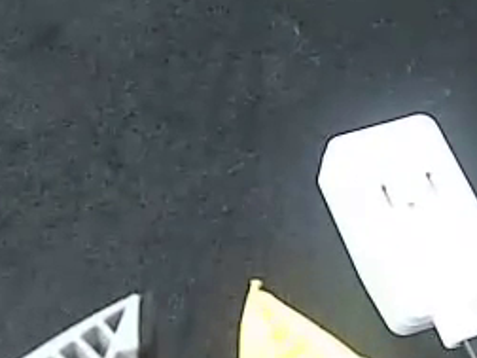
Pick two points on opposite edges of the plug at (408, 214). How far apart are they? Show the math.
True size: about 5.5 cm
Edges: (369, 128), (465, 340)
Size in pixels = sqrt((465 - 369)^2 + (340 - 128)^2) = 233 px
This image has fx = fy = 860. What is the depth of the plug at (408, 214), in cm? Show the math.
Depth = focal length * true size / size in pixels = 860 * 5.5 / 233 = 20.3 cm
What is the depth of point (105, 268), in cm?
21.8
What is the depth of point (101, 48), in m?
0.249
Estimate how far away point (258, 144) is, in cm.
23.5
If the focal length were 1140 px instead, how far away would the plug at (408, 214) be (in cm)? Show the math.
Depth = focal length * true size / size in pixels = 1140 * 5.5 / 233 = 26.9 cm
